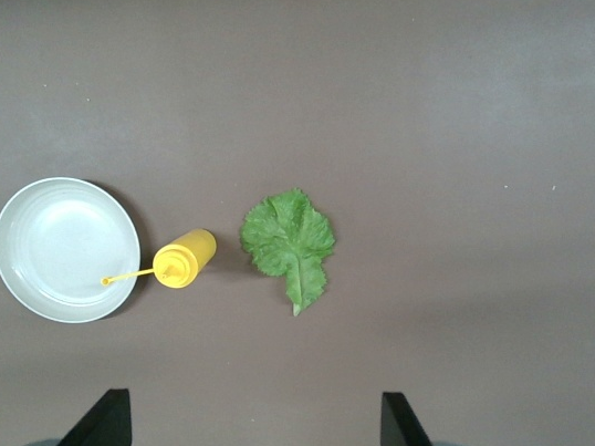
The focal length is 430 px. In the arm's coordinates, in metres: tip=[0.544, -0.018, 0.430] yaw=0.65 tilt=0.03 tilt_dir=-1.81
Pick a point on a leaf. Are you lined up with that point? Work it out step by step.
Leaf: at (289, 238)
Where the gripper would land: (283, 250)
Offset right in the image ≈ 0.007 m
Offset up in the image ≈ 0.015 m
Image right, in the arm's axes = (cos(yaw), sin(yaw)) = (cos(0.65), sin(0.65)) = (0.796, 0.605)
Image up, in the arm's axes = (-sin(yaw), cos(yaw)) = (-0.605, 0.796)
Move = offset right * image right + offset up * image up = 0.007 * (0.796, 0.605) + 0.015 * (-0.605, 0.796) = (-0.004, 0.016) m
Goal = tip + move = (0.544, -0.018) + (-0.004, 0.016) = (0.540, -0.002) m
Distance to move = sqrt((-0.004)^2 + 0.016^2) = 0.016 m
Lined up (within 0.02 m)? 0.016 < 0.02, so yes
